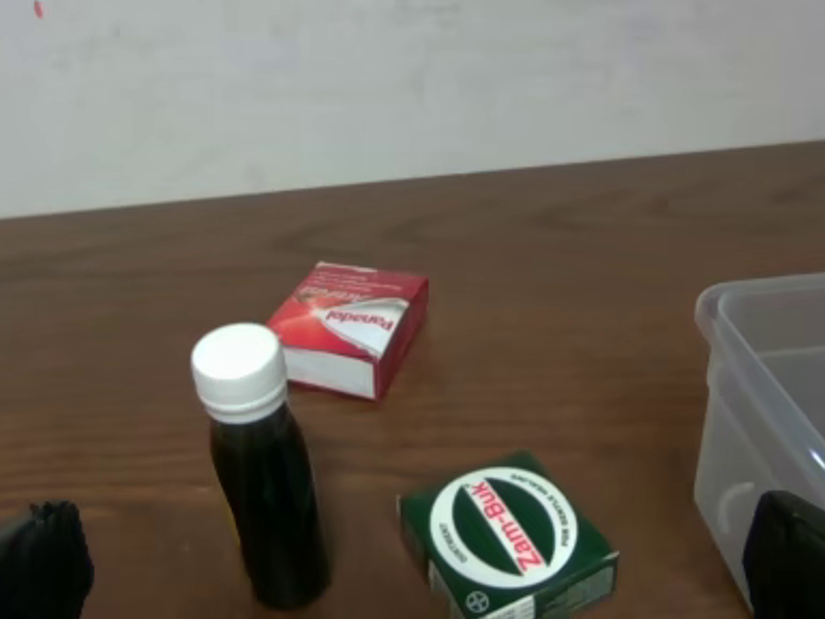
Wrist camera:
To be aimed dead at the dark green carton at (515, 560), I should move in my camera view down.
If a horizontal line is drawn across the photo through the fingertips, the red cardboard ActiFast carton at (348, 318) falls above it.
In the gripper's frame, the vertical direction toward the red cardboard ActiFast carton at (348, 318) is down.
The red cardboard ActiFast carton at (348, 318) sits 28.4 cm from the gripper's fingertips.
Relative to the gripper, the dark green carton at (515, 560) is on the right.
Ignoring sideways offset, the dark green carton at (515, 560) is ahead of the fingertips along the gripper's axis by 11.1 cm.
